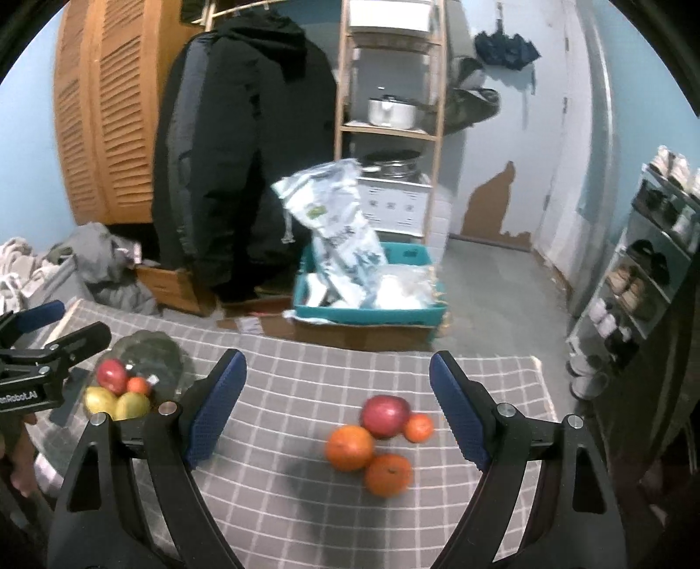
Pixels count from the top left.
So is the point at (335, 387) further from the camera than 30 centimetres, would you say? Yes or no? yes
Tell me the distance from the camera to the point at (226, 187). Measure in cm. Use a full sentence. The camera is separated from the point at (226, 187) by 56 centimetres.
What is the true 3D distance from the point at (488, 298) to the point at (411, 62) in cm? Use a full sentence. The real-world distance between the point at (488, 298) and the point at (411, 62) is approximately 110 centimetres.
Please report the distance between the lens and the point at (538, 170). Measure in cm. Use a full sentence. Looking through the camera, the point at (538, 170) is about 124 centimetres away.
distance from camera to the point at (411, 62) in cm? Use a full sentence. Looking through the camera, the point at (411, 62) is about 73 centimetres away.
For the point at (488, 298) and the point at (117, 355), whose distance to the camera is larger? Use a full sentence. When the point at (488, 298) and the point at (117, 355) are compared by camera distance, the farther is the point at (488, 298).
